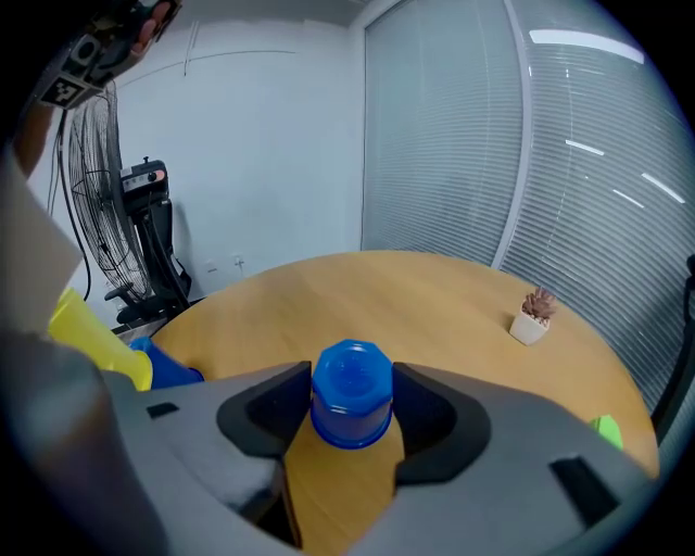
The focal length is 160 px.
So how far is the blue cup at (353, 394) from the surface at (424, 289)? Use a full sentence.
Going straight from the blue cup at (353, 394) to the surface at (424, 289) covers 24.5 centimetres.
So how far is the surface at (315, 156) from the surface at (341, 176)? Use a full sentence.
Going straight from the surface at (315, 156) to the surface at (341, 176) covers 27.1 centimetres.
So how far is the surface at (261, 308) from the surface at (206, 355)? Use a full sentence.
Going straight from the surface at (261, 308) to the surface at (206, 355) covers 10.4 centimetres.
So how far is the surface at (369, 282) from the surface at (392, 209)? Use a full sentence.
Going straight from the surface at (369, 282) to the surface at (392, 209) covers 94.5 centimetres.
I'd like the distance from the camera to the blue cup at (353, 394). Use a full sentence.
From where the picture was taken, the blue cup at (353, 394) is about 9.1 centimetres away.
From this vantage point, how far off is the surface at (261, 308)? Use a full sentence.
The distance from the camera to the surface at (261, 308) is 23.8 centimetres.
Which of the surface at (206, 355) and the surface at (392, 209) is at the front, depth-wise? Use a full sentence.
Of the surface at (392, 209) and the surface at (206, 355), the one nearer the lens is the surface at (206, 355).
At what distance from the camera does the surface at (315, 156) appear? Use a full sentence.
In camera coordinates, the surface at (315, 156) has a depth of 110.9 centimetres.
